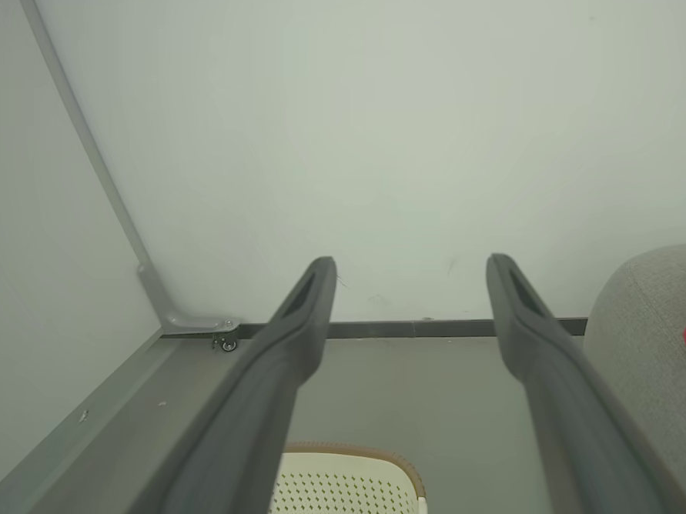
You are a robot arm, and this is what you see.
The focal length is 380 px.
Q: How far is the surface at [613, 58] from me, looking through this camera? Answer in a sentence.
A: I'd say 576 mm.
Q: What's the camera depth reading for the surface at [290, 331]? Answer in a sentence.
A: It's roughly 88 mm from the lens.
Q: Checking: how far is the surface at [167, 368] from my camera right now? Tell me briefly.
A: About 1075 mm.
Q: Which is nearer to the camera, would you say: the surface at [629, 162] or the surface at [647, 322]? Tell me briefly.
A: The surface at [647, 322], I think.
